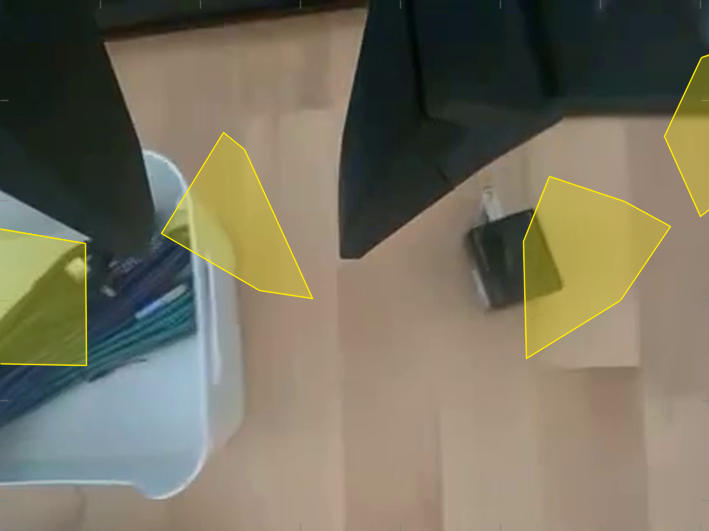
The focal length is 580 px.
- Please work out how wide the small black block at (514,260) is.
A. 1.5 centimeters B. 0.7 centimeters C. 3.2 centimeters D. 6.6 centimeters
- C
